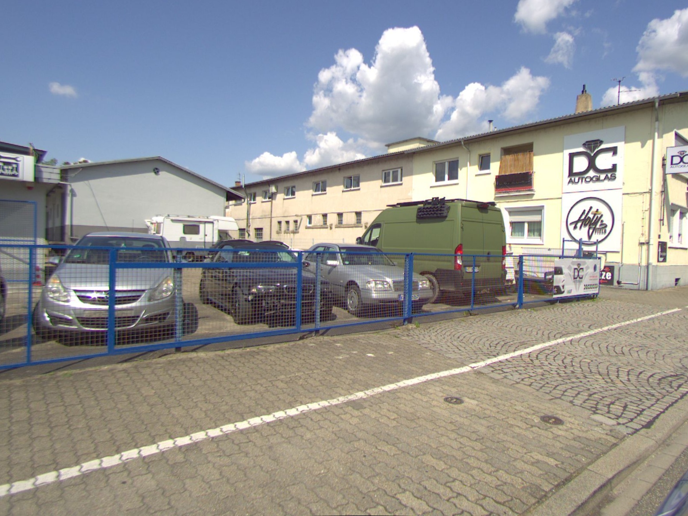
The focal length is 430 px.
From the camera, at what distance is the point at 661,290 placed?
15668mm

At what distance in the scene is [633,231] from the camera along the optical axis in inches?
662

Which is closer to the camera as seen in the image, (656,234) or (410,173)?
(656,234)

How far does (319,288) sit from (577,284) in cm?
846

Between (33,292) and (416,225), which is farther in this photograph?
(416,225)

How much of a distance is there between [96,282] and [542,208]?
19.5 meters

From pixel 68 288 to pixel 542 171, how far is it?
1975 cm

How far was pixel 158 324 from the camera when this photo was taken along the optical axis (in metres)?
5.62

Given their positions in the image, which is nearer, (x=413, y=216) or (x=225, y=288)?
(x=225, y=288)

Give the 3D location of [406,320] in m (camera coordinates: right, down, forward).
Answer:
(1.12, 1.08, 7.62)

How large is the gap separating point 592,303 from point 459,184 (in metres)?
13.4

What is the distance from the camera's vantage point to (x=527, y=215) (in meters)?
20.7

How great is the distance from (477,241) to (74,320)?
8329 mm

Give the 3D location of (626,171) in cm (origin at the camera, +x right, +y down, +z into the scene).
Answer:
(1162, -343, 1701)

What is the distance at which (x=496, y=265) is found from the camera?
428 inches

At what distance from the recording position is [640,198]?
1661 cm

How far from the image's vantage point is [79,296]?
531 centimetres

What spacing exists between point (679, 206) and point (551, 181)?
5.20 metres

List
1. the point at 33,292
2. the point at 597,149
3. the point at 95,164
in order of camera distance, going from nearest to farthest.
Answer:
the point at 33,292
the point at 597,149
the point at 95,164

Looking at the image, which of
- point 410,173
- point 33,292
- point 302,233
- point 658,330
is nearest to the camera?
point 33,292

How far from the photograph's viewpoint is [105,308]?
5.42 meters

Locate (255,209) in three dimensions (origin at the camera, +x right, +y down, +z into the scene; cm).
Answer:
(-888, -468, 4339)

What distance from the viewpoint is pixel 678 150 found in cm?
1577
